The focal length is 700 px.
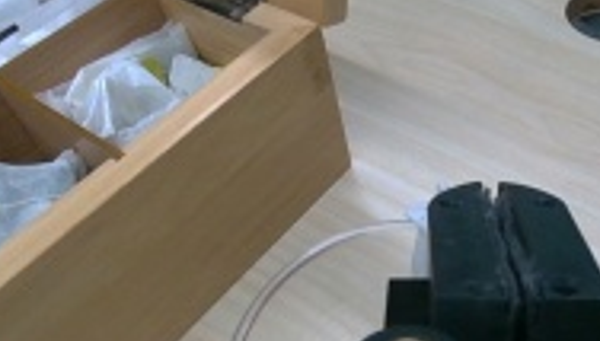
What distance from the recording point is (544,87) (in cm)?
30.9

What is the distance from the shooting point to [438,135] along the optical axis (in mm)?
302

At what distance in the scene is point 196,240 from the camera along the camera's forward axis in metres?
0.24

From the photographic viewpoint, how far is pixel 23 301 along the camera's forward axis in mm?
202

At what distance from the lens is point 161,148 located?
21.9 centimetres

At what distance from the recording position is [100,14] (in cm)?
27.7

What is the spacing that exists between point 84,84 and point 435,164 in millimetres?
138

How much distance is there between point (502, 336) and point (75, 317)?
0.559ft

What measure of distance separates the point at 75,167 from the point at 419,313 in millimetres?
178

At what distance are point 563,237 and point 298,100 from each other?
175 millimetres

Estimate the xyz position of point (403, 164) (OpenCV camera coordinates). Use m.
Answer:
(0.045, -0.003, 0.296)

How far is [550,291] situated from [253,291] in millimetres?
201

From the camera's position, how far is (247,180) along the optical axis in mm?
252

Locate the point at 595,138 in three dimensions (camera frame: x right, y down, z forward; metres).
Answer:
(0.127, -0.014, 0.282)

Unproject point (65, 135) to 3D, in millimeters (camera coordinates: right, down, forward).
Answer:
(-73, -11, 241)

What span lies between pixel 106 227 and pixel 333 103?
9.9 cm

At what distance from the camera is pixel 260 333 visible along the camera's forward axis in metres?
0.26

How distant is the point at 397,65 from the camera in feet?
1.11
